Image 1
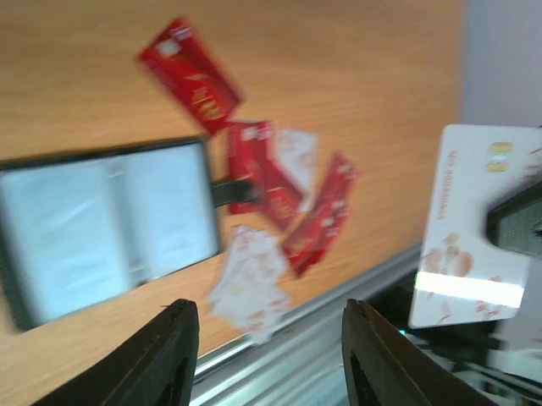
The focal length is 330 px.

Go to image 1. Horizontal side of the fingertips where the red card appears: left
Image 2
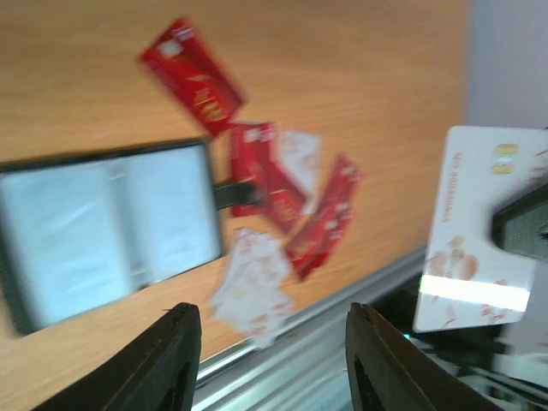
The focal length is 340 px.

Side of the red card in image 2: left.
